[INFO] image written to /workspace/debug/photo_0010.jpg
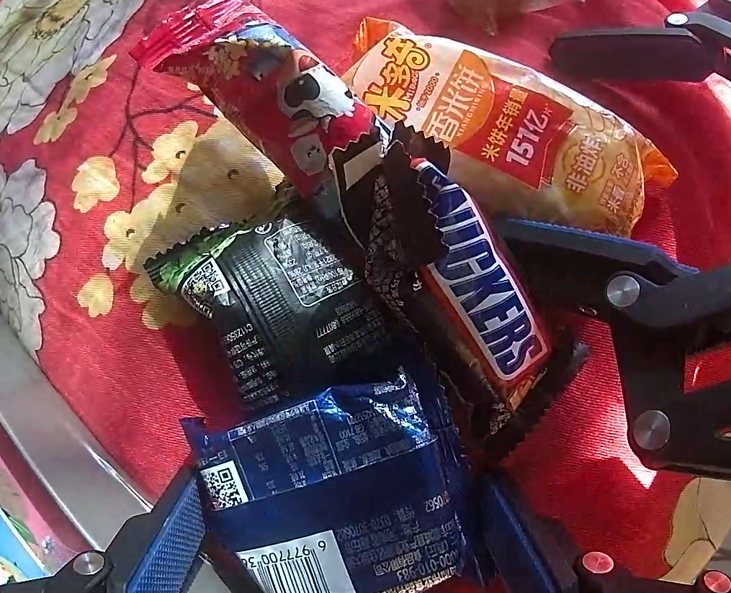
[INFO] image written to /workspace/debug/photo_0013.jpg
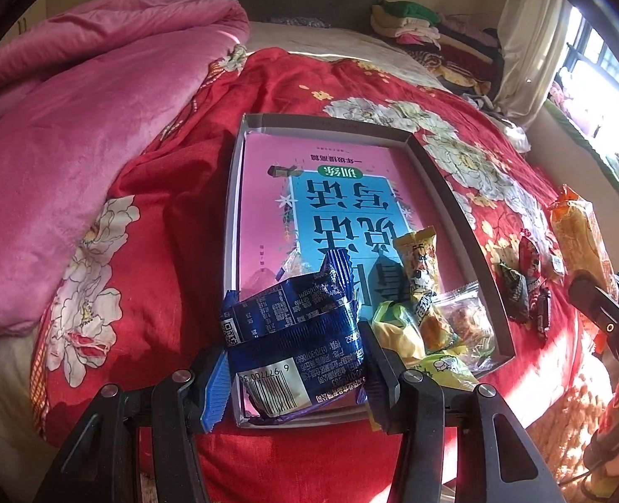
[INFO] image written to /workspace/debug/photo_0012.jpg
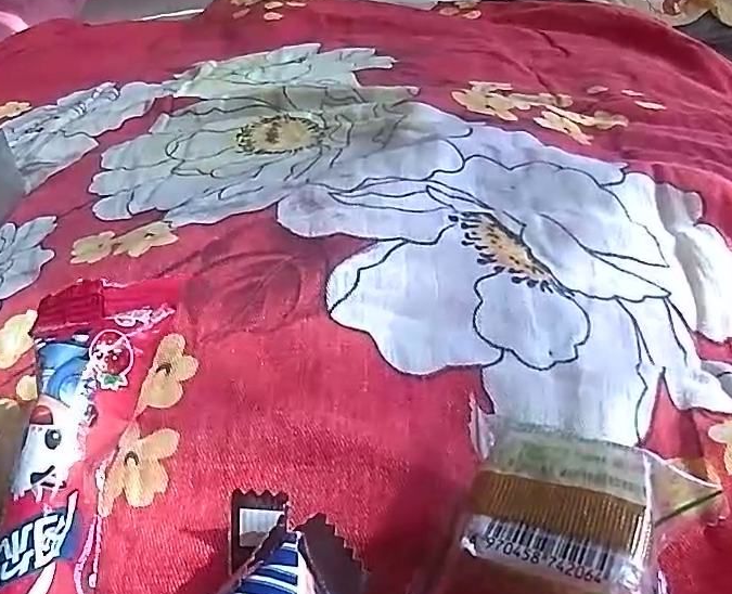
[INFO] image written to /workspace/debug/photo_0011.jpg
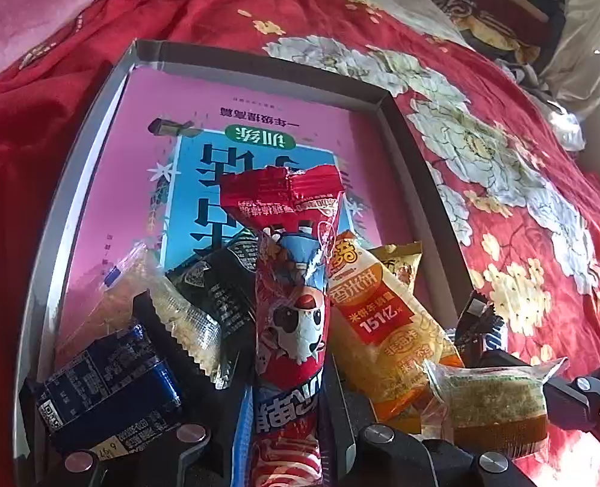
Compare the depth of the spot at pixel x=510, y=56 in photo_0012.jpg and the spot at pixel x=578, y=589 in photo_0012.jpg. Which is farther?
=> the spot at pixel x=510, y=56 in photo_0012.jpg
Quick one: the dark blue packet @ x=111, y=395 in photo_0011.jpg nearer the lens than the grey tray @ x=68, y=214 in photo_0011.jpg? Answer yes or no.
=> yes
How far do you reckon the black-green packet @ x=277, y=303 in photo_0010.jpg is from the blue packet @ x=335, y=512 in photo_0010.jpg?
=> approximately 4.7cm
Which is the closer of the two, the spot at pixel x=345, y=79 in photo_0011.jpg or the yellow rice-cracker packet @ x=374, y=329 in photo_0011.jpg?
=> the yellow rice-cracker packet @ x=374, y=329 in photo_0011.jpg
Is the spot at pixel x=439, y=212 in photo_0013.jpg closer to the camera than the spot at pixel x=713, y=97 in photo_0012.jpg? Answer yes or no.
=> yes
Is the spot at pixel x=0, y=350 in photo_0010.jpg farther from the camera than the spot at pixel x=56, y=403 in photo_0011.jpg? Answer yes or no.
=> yes
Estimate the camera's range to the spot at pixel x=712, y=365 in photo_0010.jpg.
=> approximately 10.1cm
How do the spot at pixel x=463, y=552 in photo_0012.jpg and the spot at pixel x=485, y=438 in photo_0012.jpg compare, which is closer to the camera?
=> the spot at pixel x=463, y=552 in photo_0012.jpg
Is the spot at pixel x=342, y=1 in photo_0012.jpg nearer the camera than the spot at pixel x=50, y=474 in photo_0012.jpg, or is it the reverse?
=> the spot at pixel x=50, y=474 in photo_0012.jpg
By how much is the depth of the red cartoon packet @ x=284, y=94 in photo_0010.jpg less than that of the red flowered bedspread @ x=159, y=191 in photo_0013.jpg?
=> 12.8cm
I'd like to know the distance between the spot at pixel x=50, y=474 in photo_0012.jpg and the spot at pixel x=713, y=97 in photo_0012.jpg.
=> approximately 40.3cm
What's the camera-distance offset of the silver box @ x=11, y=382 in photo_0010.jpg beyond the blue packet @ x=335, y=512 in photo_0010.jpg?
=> approximately 2.2cm
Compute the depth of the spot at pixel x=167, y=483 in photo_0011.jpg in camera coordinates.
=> approximately 5.9cm
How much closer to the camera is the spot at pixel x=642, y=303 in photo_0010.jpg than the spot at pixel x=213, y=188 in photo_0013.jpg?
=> 15.0cm
